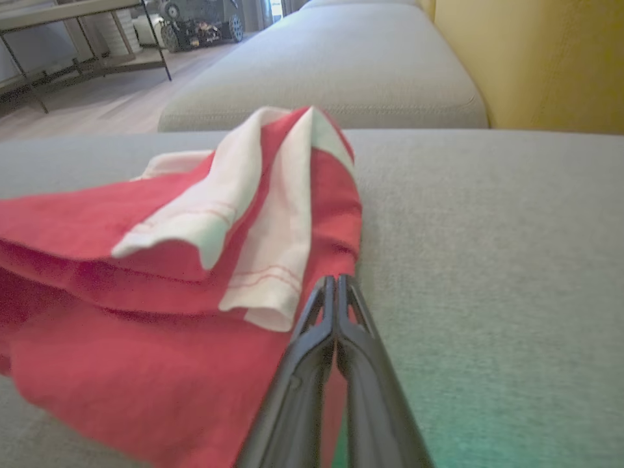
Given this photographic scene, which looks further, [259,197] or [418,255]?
[418,255]

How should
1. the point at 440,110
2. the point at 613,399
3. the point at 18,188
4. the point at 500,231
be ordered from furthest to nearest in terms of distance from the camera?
1. the point at 440,110
2. the point at 18,188
3. the point at 500,231
4. the point at 613,399

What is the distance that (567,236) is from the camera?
0.537ft

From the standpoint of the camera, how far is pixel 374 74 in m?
0.527

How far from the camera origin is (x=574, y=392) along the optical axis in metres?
0.104

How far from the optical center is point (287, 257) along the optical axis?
0.116 m

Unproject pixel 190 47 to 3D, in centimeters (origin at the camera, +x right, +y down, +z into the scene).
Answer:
(-104.5, -159.9, 292.4)

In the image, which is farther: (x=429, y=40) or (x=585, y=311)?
(x=429, y=40)

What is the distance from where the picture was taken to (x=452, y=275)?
5.92 inches

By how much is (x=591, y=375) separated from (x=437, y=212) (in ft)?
0.359

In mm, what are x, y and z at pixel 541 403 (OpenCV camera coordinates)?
(82, 60, 103)

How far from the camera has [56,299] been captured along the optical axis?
4.40 inches

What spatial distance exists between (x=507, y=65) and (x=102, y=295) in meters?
0.564

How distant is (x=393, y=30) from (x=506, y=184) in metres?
0.737

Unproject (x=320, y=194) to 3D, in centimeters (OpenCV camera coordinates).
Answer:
(0.4, -1.9, 15.5)

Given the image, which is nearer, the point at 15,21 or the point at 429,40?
the point at 429,40

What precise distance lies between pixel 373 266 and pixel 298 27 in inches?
36.82

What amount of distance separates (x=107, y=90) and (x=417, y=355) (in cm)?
257.3

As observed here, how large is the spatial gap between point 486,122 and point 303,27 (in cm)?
61.3

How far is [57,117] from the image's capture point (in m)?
1.809

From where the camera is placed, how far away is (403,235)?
0.176 m

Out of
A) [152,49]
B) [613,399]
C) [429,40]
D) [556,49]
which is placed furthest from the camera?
[152,49]

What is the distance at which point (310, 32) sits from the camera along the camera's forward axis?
81.2 centimetres
